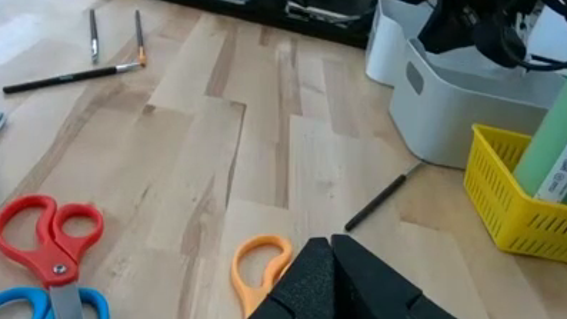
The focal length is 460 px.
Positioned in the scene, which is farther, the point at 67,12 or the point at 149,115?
the point at 67,12

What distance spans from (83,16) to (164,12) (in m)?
0.119

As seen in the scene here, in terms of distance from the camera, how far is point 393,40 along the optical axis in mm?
575

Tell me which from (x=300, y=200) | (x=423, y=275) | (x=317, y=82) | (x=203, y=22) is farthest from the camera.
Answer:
(x=203, y=22)

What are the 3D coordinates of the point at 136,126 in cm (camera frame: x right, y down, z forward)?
(-12.1, -2.7, 38.0)

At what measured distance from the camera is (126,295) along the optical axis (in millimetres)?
238

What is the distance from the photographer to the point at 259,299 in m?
0.249

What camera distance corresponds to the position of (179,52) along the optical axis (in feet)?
1.770

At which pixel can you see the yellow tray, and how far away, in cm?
(566,228), 32.5 cm

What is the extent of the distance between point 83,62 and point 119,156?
0.171 m

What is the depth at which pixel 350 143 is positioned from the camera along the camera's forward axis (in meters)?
0.440

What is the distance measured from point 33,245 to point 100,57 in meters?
0.275

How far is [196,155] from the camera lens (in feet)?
1.195

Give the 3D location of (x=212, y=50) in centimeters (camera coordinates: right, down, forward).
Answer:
(-8.6, -13.1, 56.4)

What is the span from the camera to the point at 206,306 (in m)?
0.244

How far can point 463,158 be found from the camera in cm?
43.5

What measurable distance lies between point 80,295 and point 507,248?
0.969ft

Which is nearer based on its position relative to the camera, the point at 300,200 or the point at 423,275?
the point at 423,275
